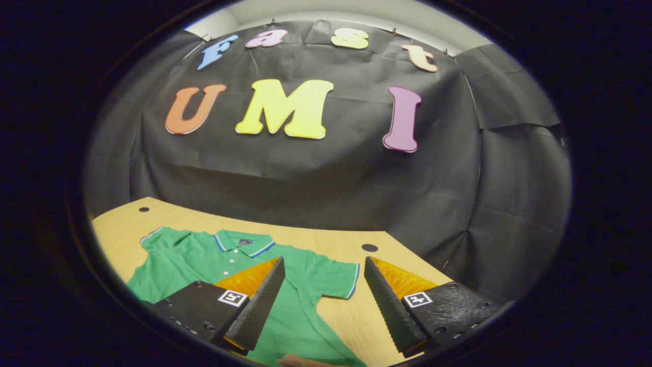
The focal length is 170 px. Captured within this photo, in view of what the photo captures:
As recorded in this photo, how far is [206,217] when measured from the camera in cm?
56.5

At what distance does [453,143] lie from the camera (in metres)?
0.561

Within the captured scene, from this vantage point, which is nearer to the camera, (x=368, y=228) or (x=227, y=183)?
(x=227, y=183)

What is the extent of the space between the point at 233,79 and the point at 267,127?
39.3 centimetres

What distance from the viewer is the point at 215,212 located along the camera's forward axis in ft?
1.974

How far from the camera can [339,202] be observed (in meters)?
0.660

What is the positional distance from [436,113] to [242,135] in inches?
34.35

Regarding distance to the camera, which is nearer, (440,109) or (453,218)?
(440,109)

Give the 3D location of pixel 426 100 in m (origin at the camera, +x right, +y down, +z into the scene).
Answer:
(0.465, -0.469, 0.548)

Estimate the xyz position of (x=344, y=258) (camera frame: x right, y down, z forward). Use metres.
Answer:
(0.053, 0.254, 0.474)

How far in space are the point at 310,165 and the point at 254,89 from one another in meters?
0.484

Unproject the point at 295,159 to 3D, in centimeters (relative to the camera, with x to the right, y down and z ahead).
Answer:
(-12.6, -12.8, 61.6)

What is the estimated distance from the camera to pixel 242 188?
608 millimetres

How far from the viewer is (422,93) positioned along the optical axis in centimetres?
54.4

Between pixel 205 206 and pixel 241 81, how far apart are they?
27.00 inches

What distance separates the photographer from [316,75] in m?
0.560

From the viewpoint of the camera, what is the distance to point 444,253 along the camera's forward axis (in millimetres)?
647

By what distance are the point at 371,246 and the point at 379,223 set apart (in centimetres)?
16.7

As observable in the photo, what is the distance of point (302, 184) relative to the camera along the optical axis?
2.093 ft

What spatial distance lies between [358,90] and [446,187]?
639 mm
